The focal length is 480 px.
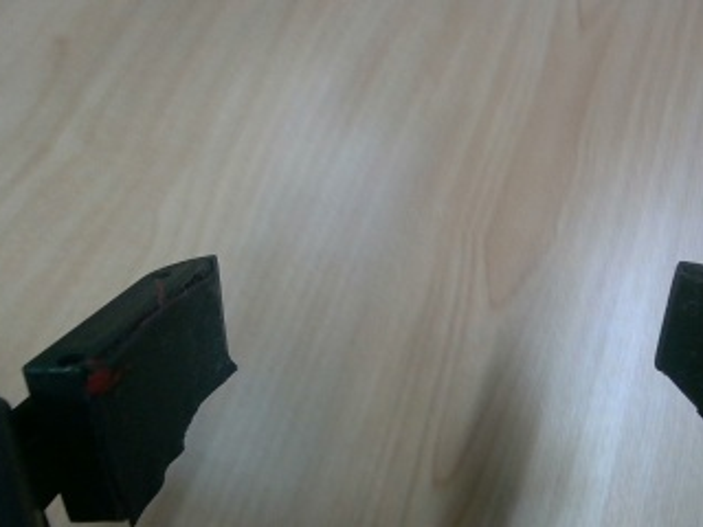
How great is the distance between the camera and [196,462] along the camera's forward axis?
0.512ft

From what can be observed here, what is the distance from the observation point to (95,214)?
0.20m

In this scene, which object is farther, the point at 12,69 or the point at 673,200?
the point at 12,69

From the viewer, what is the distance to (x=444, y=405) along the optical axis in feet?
0.49

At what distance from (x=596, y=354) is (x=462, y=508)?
6.3 cm

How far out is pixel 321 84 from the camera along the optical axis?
200 millimetres

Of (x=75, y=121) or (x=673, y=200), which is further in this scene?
(x=75, y=121)

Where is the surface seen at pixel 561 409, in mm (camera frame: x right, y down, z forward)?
(65, 45, 142)

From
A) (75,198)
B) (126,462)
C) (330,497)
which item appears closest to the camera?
(126,462)

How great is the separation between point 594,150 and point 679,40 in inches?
2.53

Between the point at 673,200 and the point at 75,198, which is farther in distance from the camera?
the point at 75,198

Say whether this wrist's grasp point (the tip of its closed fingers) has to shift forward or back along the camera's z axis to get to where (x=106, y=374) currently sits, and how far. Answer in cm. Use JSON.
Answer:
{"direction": "back", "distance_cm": 4.8}

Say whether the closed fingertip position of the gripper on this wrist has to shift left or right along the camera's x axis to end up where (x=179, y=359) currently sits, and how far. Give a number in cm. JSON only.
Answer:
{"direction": "left", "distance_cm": 4.8}

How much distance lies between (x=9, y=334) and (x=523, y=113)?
208mm

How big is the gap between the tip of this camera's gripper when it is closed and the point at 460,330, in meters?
0.05

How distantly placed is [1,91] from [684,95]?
0.29m

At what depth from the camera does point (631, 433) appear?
13.6cm

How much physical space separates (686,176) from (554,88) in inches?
2.33

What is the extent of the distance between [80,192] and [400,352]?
0.474 feet

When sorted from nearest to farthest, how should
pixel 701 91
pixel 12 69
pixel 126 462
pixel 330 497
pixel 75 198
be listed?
pixel 126 462 → pixel 330 497 → pixel 701 91 → pixel 75 198 → pixel 12 69

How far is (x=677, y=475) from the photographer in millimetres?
130

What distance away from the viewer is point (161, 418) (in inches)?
2.93

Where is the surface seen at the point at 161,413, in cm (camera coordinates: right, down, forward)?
(-2.8, 2.3, 7.4)

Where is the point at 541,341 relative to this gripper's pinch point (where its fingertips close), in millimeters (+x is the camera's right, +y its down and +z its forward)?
(41, 18, 38)

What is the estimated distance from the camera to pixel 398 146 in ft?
0.60

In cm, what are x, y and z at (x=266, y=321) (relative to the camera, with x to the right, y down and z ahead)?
(-2.9, 2.0, 16.8)

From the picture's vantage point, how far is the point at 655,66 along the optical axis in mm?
177
